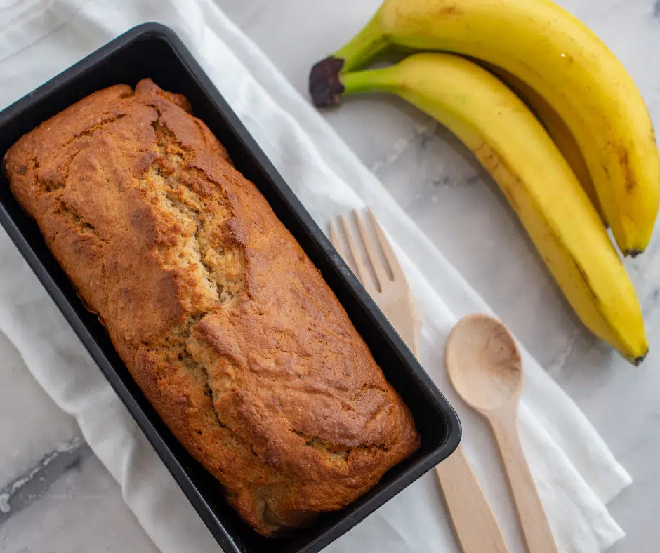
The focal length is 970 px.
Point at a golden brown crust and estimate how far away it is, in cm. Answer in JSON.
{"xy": [212, 304], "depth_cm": 35.9}
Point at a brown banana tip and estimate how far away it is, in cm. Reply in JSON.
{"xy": [326, 82], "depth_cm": 44.2}
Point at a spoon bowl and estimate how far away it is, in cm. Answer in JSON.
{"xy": [484, 363], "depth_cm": 42.2}
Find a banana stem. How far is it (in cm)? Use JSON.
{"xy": [363, 45], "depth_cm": 44.2}
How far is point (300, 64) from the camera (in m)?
0.454
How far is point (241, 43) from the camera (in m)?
0.441
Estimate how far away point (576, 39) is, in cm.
41.5
